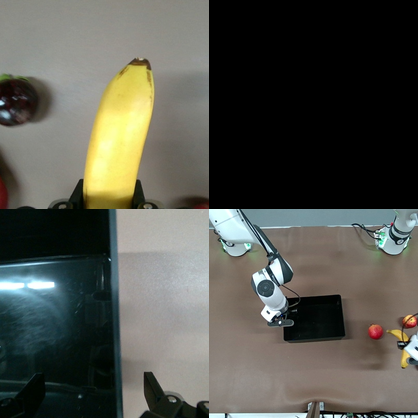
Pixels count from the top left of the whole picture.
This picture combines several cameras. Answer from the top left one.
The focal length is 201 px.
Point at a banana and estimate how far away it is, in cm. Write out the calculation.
Pixel: (117, 150)
Opposite edges: (88, 146), (141, 155)
Size in pixels = sqrt((141 - 88)**2 + (155 - 146)**2) = 54 px
Real size ~ 3.5 cm
Distance from the camera = focal length * real size / size in pixels = 201 * 3.5 / 54 = 13.0 cm
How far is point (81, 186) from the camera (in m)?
0.148
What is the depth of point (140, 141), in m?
0.130
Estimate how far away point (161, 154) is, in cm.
27.7
